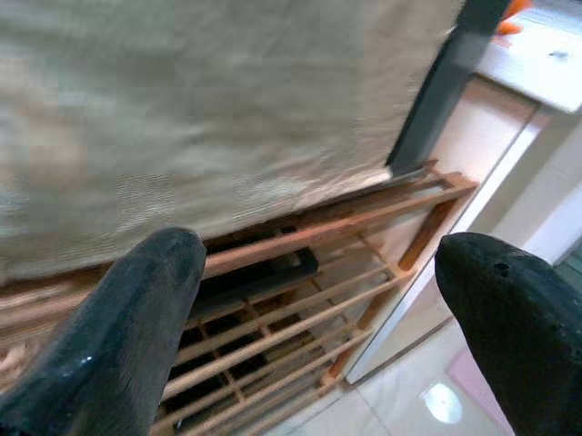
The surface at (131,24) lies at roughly 16 centimetres from the camera.
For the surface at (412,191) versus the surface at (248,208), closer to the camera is the surface at (248,208).
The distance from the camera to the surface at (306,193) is 30 centimetres.
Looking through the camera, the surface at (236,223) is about 27 centimetres away.
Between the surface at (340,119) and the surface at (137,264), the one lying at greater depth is the surface at (340,119).
